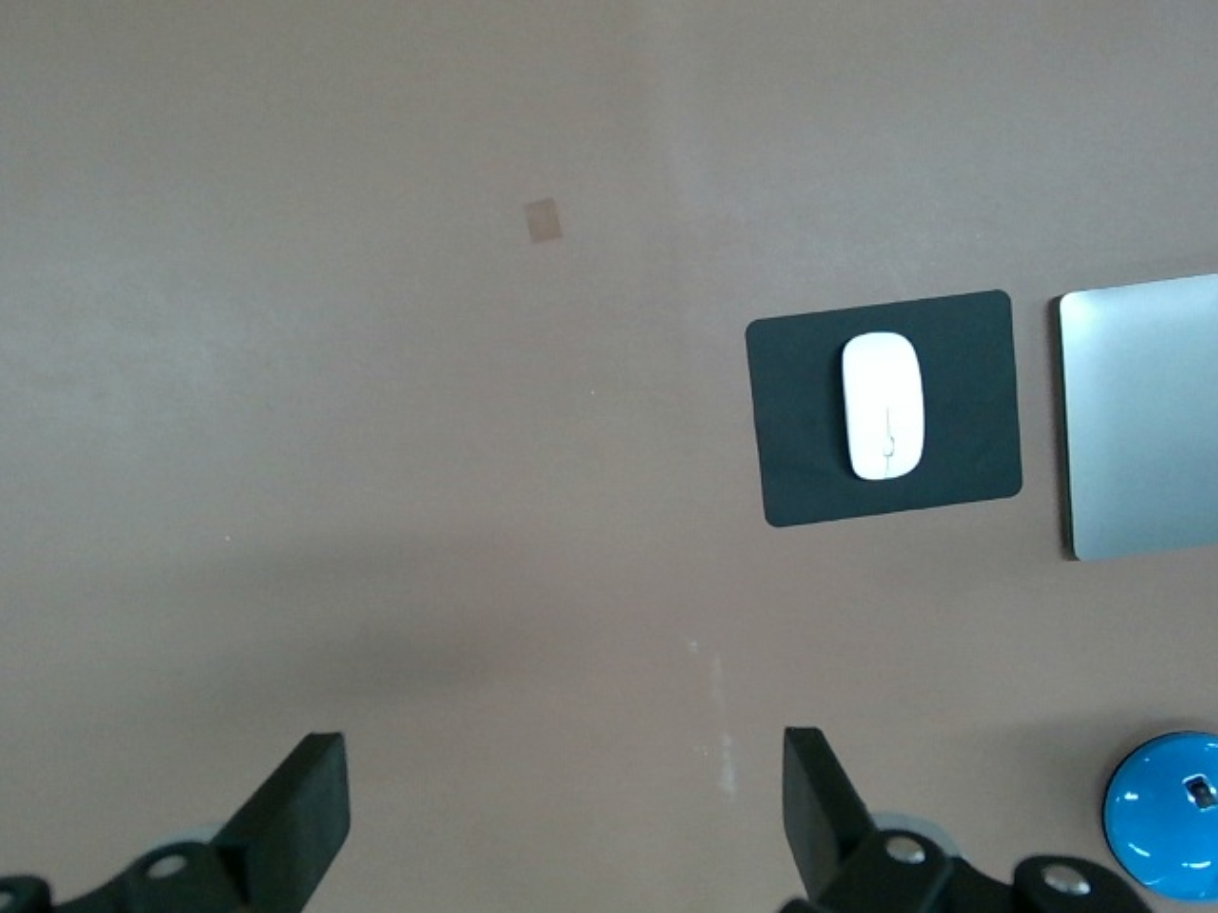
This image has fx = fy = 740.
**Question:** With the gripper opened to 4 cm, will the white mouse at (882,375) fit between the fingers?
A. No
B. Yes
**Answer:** A

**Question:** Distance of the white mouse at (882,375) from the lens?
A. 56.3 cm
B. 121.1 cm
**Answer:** A

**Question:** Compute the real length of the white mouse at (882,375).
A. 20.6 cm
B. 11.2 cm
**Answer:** B

